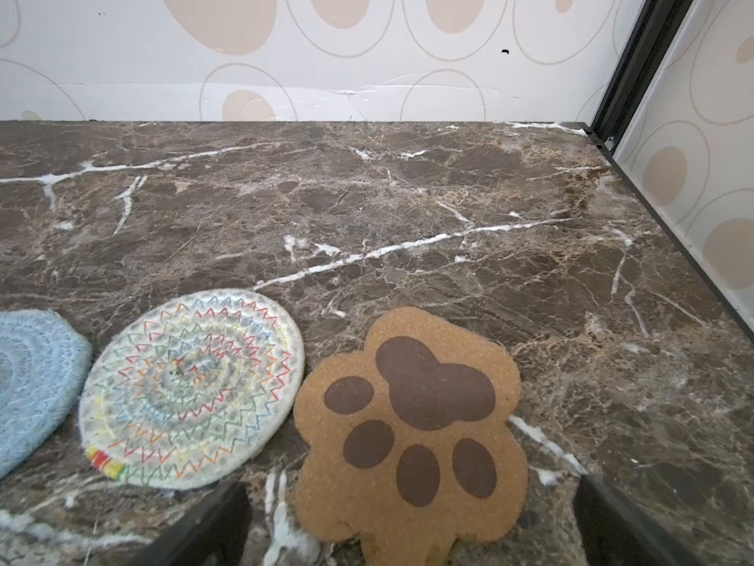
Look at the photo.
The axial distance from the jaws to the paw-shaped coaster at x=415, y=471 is 4.6 centimetres.
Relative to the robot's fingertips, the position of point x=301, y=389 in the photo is higher.
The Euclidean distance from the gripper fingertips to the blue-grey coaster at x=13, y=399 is 20.6 centimetres.
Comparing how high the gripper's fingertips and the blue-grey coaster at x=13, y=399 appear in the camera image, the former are lower.
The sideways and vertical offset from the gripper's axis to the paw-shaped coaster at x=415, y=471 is 0.3 centimetres right and 4.9 centimetres down.
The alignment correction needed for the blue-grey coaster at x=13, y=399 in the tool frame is 19.3 centimetres left and 2.7 centimetres down.
